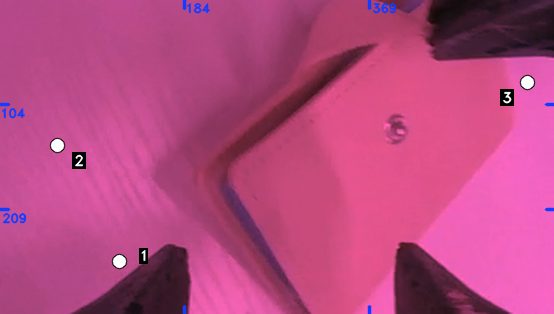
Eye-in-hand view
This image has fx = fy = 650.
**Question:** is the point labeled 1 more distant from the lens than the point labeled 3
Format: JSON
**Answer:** {"result": false}

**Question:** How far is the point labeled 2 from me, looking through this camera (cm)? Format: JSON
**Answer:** {"result_cm": 17.6}

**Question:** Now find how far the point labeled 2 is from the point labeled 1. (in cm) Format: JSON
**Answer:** {"result_cm": 3.7}

